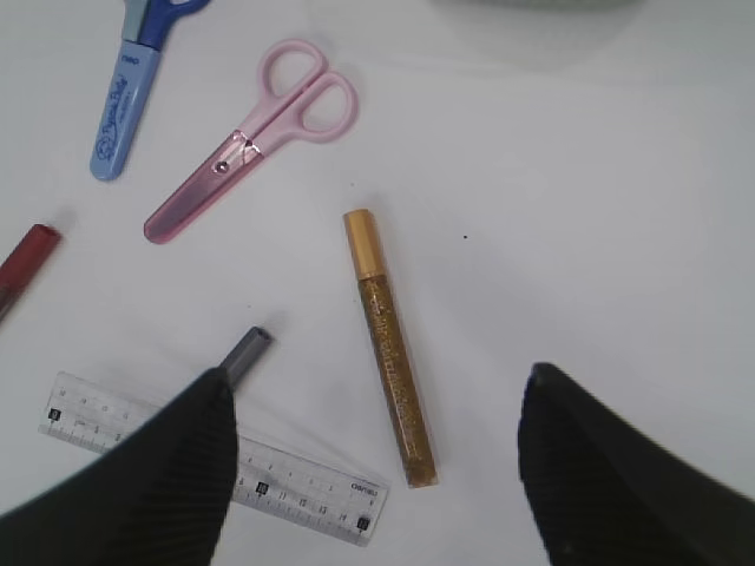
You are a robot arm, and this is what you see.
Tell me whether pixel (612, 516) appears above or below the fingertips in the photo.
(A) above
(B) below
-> (B)
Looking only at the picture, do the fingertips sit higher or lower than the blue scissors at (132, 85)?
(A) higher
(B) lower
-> (B)
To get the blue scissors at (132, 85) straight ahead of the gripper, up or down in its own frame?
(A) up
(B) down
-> (A)
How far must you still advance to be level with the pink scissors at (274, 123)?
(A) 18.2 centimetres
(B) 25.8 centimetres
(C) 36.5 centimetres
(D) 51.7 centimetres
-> (A)
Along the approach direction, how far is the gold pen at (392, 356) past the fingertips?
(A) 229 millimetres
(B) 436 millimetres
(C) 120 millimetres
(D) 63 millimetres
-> (C)
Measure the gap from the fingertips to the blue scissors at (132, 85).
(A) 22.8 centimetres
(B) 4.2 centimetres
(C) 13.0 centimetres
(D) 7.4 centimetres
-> (A)
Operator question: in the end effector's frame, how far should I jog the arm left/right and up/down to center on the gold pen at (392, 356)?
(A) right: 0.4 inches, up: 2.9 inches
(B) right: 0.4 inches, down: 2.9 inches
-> (B)
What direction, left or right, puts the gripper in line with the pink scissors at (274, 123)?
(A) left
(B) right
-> (A)
